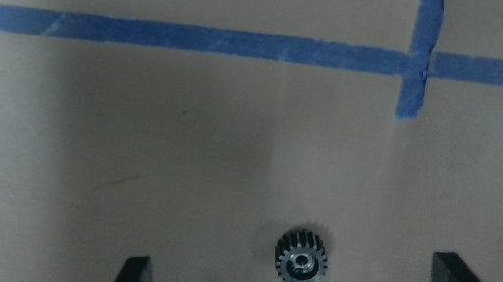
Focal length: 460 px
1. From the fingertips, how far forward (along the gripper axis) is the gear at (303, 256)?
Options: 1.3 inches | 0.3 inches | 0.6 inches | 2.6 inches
1.3 inches
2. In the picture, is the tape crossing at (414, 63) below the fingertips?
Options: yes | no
no
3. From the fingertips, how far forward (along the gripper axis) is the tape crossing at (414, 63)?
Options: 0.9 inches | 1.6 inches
0.9 inches
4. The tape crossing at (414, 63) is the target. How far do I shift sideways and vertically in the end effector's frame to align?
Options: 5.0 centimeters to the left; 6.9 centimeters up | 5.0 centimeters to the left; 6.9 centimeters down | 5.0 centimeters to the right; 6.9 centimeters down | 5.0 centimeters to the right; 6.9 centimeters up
5.0 centimeters to the right; 6.9 centimeters up
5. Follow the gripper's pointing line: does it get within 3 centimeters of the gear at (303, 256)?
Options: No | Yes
Yes
